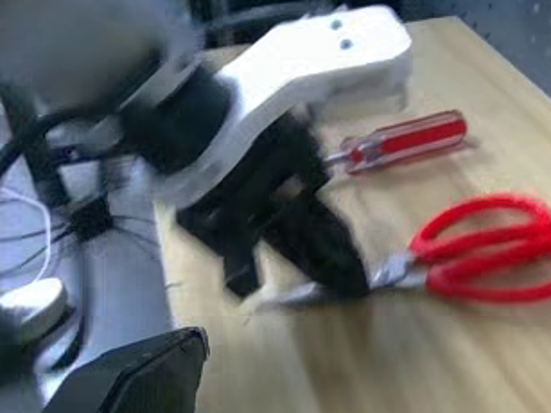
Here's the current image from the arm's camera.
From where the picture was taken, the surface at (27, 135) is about 29 centimetres away.
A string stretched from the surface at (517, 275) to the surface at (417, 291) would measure 5 centimetres.
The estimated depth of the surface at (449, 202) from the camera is 41 centimetres.
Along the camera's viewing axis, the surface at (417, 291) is 36 centimetres out.
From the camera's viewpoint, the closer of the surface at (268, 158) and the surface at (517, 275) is the surface at (268, 158).
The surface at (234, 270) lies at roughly 31 centimetres from the camera.
